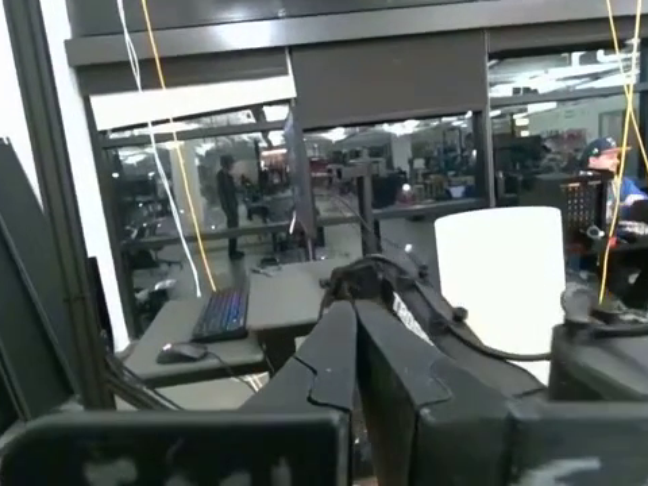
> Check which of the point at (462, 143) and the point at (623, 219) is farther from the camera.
the point at (462, 143)
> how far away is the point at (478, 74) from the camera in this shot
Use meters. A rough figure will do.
3.5 meters
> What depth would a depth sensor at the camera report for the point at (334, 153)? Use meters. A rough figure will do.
3.6 meters
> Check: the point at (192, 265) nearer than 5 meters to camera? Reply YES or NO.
YES
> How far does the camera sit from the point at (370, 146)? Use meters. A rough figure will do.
3.6 meters
